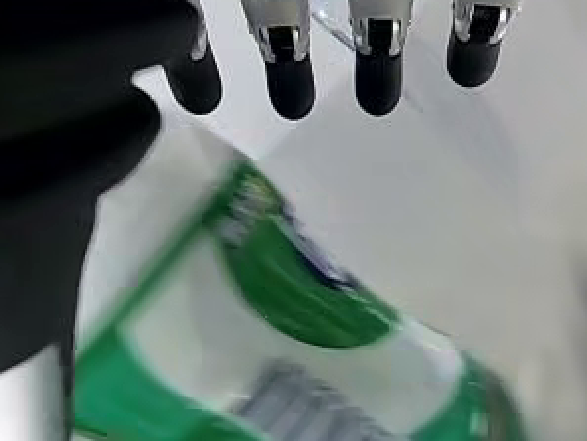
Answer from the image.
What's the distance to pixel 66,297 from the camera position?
Around 6.8cm.
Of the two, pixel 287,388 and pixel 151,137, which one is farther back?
Pixel 287,388.
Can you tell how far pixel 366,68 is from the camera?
Around 14.3cm.
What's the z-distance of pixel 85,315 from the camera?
Around 12.7cm.
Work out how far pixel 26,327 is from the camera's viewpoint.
Around 6.6cm.
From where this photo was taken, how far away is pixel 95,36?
Around 5.3cm.
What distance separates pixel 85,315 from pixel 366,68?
Around 7.9cm.
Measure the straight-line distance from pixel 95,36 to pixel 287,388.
Around 8.6cm.
